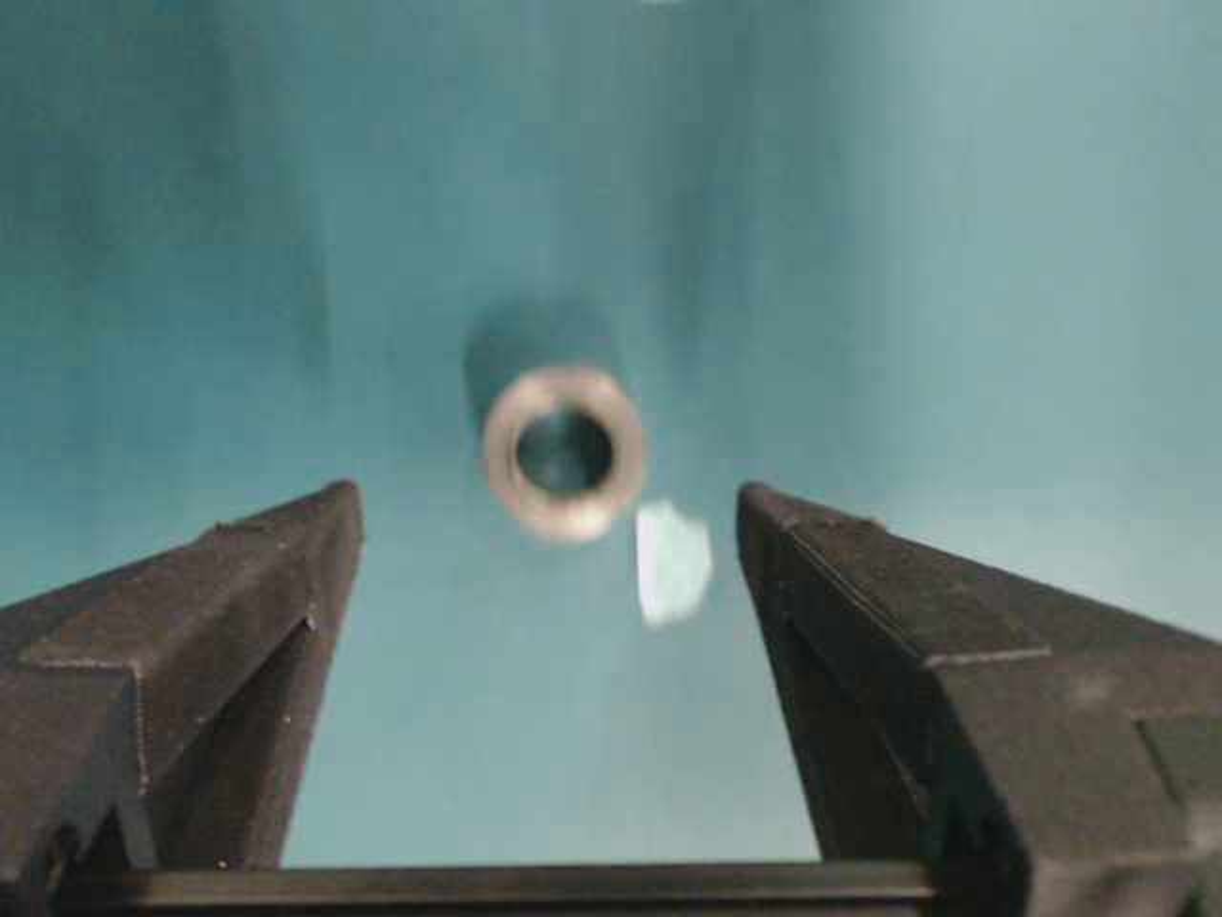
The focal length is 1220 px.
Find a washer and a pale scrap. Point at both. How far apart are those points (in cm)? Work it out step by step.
Washer: pixel (564, 451), depth: about 18.5 cm
Pale scrap: pixel (669, 562), depth: about 19.5 cm
Gap in the image plane: about 2.4 cm
Depth gap = 19.5 - 18.5 = 1.0 cm
Distance = sqrt(gap in the image plane^2 + depth gap^2) = sqrt(2.4^2 + 1.0^2) = 2.6 cm
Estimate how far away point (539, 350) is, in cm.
19.0
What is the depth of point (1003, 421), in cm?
19.6
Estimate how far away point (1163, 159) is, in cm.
19.0
